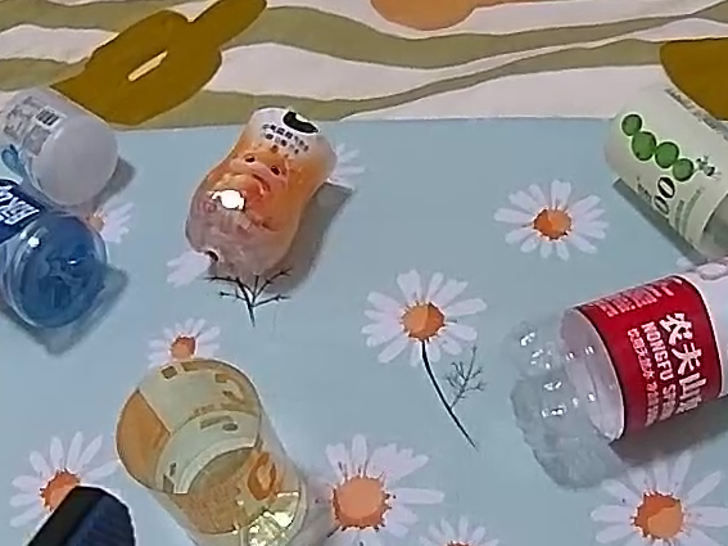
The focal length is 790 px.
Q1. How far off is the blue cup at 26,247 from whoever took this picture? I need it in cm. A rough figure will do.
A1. approx. 38 centimeters

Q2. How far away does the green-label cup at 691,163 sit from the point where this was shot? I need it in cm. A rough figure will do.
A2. approx. 40 centimeters

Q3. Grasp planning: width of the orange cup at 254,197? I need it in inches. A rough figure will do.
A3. approx. 2 inches

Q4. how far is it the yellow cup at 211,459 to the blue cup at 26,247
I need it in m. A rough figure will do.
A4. approx. 0.19 meters

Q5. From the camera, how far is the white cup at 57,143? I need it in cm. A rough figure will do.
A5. approx. 44 centimeters

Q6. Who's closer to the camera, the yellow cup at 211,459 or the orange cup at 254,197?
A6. the yellow cup

